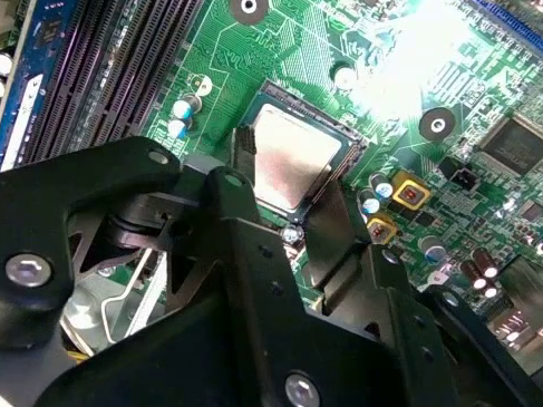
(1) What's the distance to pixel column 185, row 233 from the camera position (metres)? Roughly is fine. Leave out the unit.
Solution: 0.11
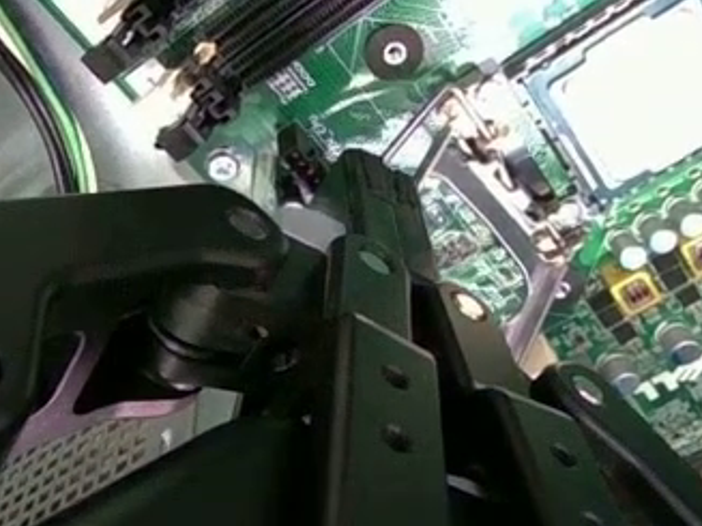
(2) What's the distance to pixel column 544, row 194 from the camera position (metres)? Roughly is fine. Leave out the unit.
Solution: 0.19
